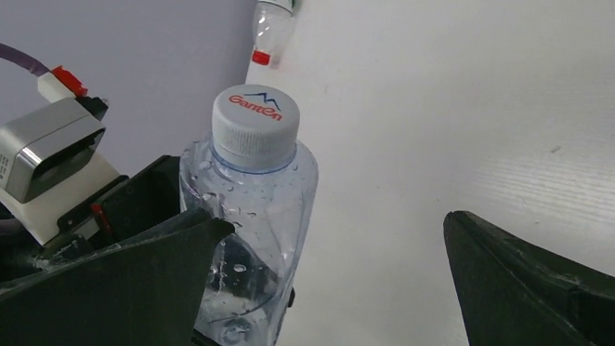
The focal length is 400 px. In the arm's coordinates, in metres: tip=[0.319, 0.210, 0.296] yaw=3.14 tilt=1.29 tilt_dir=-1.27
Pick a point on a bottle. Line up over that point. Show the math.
Bottle: pixel (247, 215)
Where the gripper would land: (578, 254)
Error right in the image ~ -0.016 m
Error up in the image ~ -0.001 m
Image right, in the arm's axes = (cos(yaw), sin(yaw)) = (cos(3.14), sin(3.14)) = (-1.000, 0.002)
Image up, in the arm's axes = (-sin(yaw), cos(yaw)) = (-0.002, -1.000)
Move = error right * image right + error up * image up = -0.016 * (-1.000, 0.002) + (-0.001) * (-0.002, -1.000) = (0.016, 0.001) m
New position = tip + move = (0.319, 0.210) + (0.016, 0.001) = (0.335, 0.211) m
Length of the move = sqrt(0.016**2 + 0.001**2) = 0.016 m
Lined up before the move (within 0.02 m)? 0.016 < 0.02, so yes
